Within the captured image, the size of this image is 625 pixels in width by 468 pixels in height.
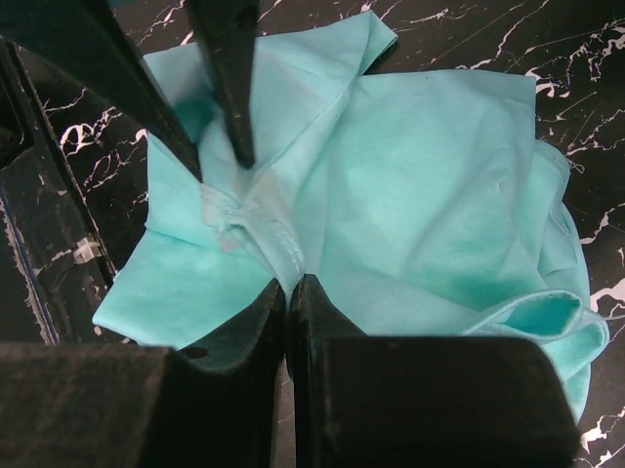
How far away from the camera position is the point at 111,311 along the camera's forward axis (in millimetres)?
237

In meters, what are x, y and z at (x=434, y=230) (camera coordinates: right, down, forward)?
(0.067, -0.004, 0.211)

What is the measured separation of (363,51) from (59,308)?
0.322m

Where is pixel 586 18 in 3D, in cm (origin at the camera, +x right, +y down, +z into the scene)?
(18.2, -14.6, 25.3)

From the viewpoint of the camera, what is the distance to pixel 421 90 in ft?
0.800

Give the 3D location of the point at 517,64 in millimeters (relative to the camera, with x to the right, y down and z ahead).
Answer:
(140, -118, 260)

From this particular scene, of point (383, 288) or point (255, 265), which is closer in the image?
point (383, 288)

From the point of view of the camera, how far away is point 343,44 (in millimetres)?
261

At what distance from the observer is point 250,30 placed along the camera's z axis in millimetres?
123

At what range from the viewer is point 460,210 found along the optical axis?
0.203 metres

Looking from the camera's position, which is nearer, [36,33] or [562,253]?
[36,33]

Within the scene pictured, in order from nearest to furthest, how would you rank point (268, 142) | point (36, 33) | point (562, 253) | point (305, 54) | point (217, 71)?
point (36, 33) < point (217, 71) < point (268, 142) < point (562, 253) < point (305, 54)

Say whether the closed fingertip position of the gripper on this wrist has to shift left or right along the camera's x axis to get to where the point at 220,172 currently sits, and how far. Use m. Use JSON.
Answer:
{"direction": "left", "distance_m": 0.031}

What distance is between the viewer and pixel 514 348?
0.113ft

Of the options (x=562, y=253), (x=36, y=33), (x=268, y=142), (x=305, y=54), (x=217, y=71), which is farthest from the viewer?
(x=305, y=54)

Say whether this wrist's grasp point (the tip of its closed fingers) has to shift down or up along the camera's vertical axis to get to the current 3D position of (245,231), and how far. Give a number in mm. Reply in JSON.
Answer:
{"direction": "up", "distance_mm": 19}

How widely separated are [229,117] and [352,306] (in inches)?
4.72

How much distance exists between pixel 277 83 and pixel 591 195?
0.206 meters

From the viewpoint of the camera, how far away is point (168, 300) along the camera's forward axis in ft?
0.804

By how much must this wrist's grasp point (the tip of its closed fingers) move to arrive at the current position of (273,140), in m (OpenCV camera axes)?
(-0.012, -0.065, 0.044)

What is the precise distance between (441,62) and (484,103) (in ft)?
0.219

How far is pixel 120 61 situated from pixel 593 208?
0.878 ft

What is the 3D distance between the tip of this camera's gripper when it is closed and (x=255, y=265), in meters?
0.112

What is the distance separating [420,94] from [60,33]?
0.203m

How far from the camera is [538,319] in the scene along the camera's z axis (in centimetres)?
18.0

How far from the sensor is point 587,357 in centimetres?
18.9

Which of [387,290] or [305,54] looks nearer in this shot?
[387,290]
